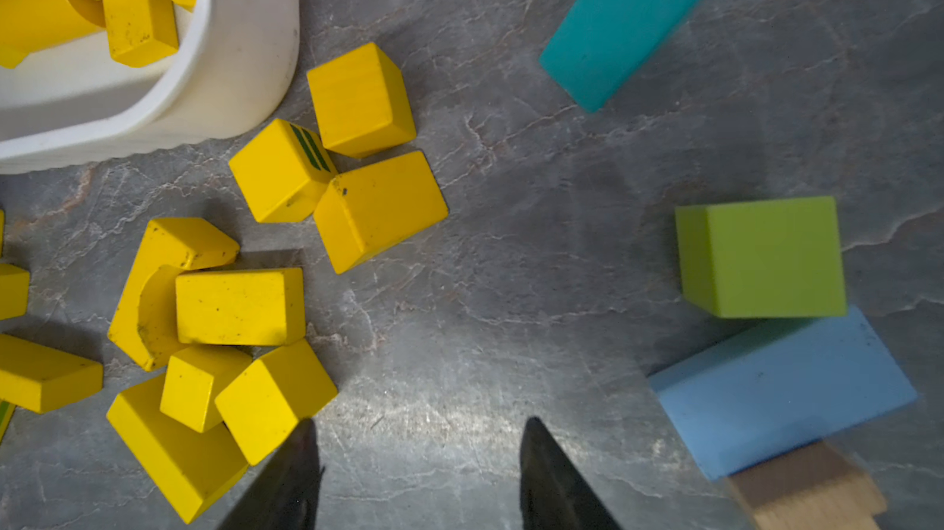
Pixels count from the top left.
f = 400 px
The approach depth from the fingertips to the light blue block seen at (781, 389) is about 2.5 cm.
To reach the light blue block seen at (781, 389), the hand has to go right.
